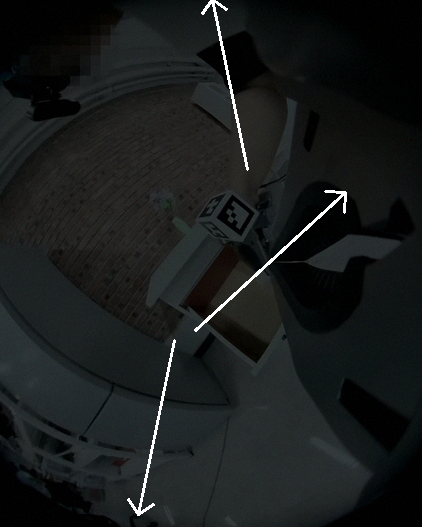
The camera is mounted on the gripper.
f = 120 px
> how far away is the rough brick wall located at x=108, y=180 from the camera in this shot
27.7 inches
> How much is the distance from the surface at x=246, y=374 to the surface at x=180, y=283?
31.2 inches
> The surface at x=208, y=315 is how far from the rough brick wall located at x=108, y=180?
46.3 inches
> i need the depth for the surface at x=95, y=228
27.3 inches
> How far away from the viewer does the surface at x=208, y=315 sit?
18.9 inches
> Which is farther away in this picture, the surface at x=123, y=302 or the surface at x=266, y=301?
The surface at x=123, y=302
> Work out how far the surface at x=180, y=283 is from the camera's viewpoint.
15.0 inches
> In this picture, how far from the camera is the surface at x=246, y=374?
25.0 inches
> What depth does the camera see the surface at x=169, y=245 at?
36.7 inches
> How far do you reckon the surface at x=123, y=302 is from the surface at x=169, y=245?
21.8 inches
